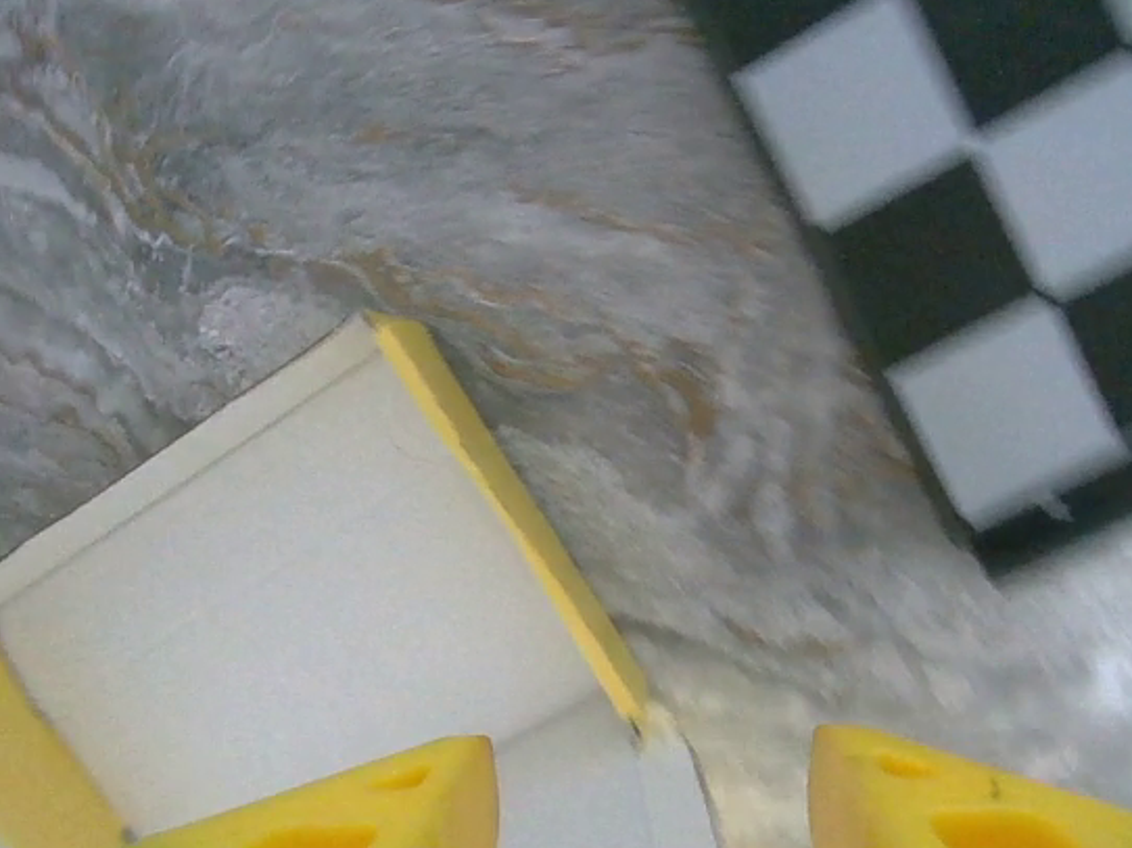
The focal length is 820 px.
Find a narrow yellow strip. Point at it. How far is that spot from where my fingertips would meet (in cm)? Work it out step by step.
Where the fingertips would meet: pixel (655, 771), depth: about 9.3 cm
Narrow yellow strip: pixel (408, 347), depth: about 22.1 cm
Ahead = object depth - fingertip depth = 22.1 - 9.3 = 12.8 cm
Right of the fingertips: about -6.6 cm
Down from the fingertips: about -6.7 cm
Straight-line distance = sqrt(ahead^2 + right^2 + down^2) = sqrt(12.8^2 + (-6.6)^2 + (-6.7)^2) = 15.9 cm
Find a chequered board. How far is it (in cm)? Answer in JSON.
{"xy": [1041, 159], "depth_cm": 18.6}
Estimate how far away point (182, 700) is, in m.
0.28
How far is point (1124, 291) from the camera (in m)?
0.19
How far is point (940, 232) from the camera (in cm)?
19.1
